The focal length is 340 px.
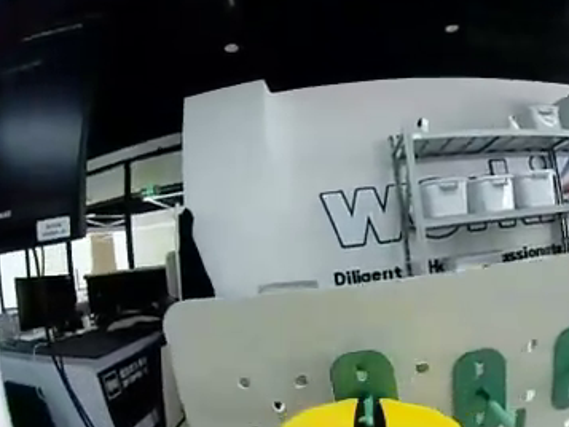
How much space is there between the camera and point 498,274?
0.12 m

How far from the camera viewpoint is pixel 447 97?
8.513 feet

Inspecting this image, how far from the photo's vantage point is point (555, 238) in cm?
228.5

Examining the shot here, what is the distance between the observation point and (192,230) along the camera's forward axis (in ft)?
8.23

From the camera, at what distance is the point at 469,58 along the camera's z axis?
2.35 m

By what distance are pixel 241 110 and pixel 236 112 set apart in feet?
0.14

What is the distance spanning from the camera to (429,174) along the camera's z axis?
2558mm

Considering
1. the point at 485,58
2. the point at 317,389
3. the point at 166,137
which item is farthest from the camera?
the point at 166,137

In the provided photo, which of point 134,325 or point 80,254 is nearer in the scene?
point 134,325

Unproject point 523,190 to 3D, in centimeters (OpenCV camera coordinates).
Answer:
(162.1, -19.4, 188.9)

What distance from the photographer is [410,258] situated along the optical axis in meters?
2.48

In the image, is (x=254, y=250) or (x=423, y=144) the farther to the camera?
(x=254, y=250)

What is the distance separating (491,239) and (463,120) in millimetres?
1079

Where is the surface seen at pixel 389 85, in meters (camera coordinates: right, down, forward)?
(0.871, -1.148, 2.710)

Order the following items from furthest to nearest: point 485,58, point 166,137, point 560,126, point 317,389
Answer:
1. point 166,137
2. point 485,58
3. point 560,126
4. point 317,389

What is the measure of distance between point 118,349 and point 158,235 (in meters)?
1.98

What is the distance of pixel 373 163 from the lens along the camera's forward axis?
2.66m

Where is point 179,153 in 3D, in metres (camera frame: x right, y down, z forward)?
(-1.188, -0.661, 3.586)

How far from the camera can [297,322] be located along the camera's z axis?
0.437 ft

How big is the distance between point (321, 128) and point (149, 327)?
2.06 metres

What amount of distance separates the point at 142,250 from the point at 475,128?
3.60 m

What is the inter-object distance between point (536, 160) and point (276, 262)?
8.103ft

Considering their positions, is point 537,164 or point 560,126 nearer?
point 560,126
